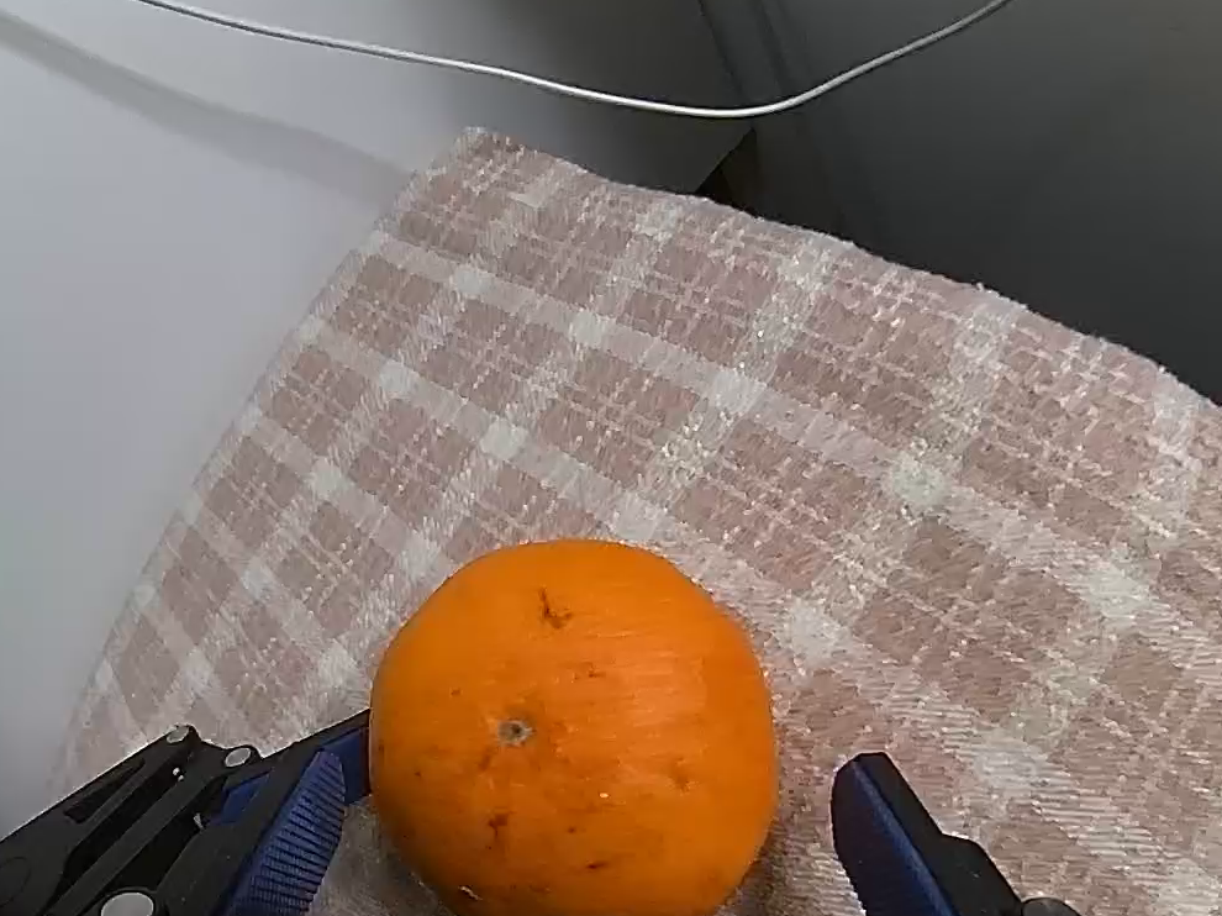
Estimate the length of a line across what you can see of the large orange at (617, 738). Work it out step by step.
Physical size: about 6.6 cm
Edge pixels: (369, 738), (773, 738)
Apparent size = 773 - 369 = 404 px
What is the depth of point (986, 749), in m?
0.123
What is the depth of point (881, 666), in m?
0.138
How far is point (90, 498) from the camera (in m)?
0.233
